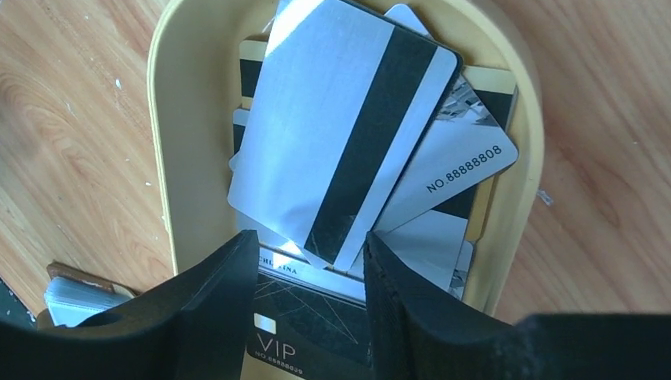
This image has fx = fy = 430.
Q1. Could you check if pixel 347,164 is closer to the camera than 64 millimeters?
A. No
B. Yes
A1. A

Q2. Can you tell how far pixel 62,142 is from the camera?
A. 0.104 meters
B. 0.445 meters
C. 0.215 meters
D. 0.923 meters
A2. C

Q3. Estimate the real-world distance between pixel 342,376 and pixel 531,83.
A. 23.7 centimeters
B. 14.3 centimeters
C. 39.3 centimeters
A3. B

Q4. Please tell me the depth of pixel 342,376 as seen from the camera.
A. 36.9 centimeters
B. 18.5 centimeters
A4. B

